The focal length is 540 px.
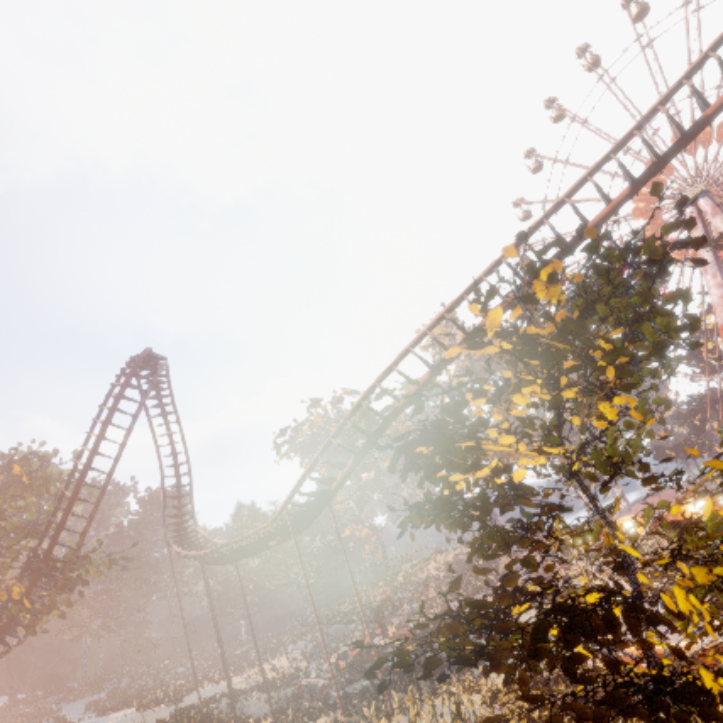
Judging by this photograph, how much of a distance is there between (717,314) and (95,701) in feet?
239

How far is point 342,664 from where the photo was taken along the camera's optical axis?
32.6 meters

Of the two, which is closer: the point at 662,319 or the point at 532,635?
the point at 532,635

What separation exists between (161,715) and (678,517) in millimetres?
36950

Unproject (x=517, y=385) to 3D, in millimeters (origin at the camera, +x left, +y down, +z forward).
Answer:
(-1678, 292, 6015)

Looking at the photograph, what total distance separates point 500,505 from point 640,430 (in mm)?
3326

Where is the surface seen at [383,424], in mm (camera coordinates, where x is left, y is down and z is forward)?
(-795, 2564, 21221)

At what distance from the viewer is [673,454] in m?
80.1

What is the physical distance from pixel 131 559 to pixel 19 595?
10116mm

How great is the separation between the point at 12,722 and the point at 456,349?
72.0 metres

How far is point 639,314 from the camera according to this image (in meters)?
6.11

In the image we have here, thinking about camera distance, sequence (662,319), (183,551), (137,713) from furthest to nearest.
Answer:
(137,713) > (183,551) > (662,319)

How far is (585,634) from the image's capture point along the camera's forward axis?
421 cm

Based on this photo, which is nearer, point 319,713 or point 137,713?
point 319,713

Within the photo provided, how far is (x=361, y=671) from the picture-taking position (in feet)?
103

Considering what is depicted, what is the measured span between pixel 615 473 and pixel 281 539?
22.5m

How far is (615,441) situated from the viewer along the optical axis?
8.10 meters

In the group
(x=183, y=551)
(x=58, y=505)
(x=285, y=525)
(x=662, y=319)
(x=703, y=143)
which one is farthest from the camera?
(x=703, y=143)

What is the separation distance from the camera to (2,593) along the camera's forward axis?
90.6 ft

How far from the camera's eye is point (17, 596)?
27242mm

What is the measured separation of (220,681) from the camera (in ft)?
144

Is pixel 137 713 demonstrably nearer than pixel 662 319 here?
No

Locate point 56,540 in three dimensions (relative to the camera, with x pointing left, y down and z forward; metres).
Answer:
(16.87, 10.00, 28.34)
